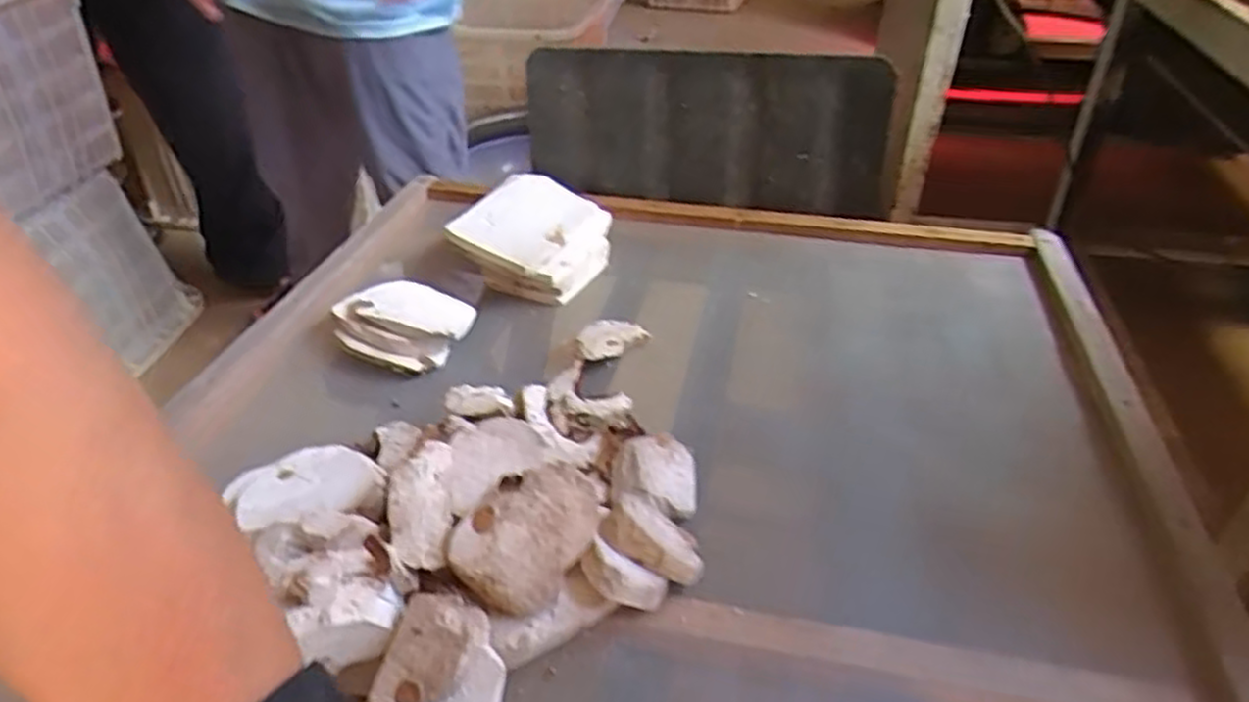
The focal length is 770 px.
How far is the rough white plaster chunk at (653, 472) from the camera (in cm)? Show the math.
Opposite edges: (609, 477), (697, 477)
Physical size ≈ 5.7 cm
Apparent size = 697 − 609 = 88 px
Depth = focal length × physical size ÷ apparent size = 770 × 5.7 ÷ 88 = 49.9 cm
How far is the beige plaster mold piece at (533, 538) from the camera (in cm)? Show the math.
Opposite edges: (572, 465), (486, 606)
Physical size ≈ 9.0 cm
Apparent size = √((572 − 486)² + (606 − 465)²) = 165 px
Depth = focal length × physical size ÷ apparent size = 770 × 9.0 ÷ 165 = 42.0 cm
